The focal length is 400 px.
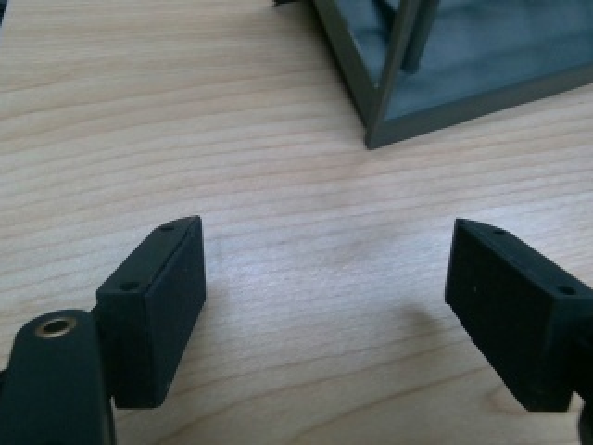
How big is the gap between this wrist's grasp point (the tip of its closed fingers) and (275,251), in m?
0.01

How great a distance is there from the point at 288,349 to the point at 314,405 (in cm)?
1.5

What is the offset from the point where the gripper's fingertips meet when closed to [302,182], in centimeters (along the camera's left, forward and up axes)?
(0.5, 1.8, 2.1)

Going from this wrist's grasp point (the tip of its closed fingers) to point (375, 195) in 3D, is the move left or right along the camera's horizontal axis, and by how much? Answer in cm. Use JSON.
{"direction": "right", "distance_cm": 1.8}

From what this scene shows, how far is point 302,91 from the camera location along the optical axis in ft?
0.50

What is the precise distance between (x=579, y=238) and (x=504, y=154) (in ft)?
0.12

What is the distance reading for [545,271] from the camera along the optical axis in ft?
0.23

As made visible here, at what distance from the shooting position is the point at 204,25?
0.17 m

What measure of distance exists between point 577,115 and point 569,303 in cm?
12.8

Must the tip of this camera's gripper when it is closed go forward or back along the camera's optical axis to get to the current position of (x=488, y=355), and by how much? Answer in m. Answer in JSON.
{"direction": "back", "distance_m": 0.033}

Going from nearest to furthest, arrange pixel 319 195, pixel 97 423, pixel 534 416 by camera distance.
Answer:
pixel 97 423
pixel 534 416
pixel 319 195

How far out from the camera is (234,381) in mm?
100

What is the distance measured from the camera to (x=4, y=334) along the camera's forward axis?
0.10 m

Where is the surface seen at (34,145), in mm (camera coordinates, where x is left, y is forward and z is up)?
(87, 131, 26)

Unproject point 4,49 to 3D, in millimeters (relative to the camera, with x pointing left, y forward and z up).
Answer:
(114, 153, 67)

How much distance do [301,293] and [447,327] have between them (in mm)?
41

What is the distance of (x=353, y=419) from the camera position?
0.319 feet

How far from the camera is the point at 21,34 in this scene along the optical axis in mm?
158

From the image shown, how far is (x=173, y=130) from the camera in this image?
5.46 inches

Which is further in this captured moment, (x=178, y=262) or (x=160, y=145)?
(x=160, y=145)

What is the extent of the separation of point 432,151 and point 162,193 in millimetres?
93

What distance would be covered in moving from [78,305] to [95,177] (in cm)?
4.2

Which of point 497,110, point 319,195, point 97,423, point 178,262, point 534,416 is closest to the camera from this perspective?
point 97,423

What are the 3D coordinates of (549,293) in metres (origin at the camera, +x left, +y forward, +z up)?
(-0.040, 0.064, -0.011)

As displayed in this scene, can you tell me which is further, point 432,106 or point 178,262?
point 432,106

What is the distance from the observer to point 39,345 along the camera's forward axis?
0.182ft
